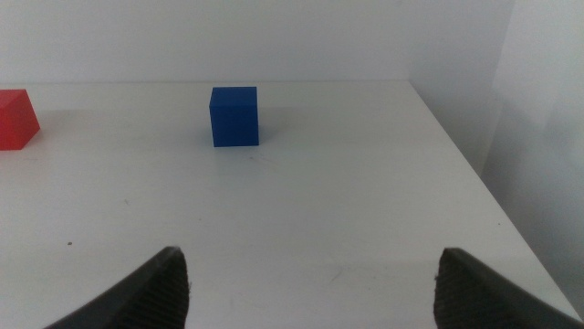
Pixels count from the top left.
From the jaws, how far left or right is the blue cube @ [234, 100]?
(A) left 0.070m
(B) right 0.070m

A

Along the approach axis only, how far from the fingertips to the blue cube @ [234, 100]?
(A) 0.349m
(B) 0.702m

A

